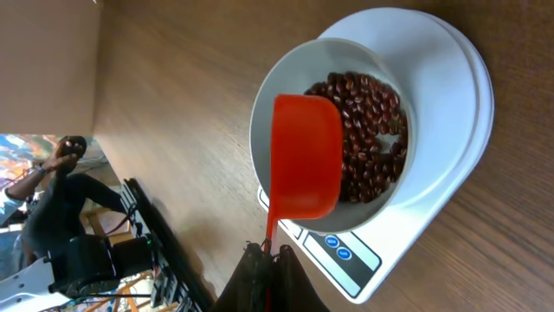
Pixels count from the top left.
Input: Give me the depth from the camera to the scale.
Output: approx. 16.6 cm
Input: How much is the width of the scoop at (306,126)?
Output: approx. 2.6 cm
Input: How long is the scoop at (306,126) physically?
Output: approx. 4.7 cm
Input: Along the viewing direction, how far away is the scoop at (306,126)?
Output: approx. 10.2 cm
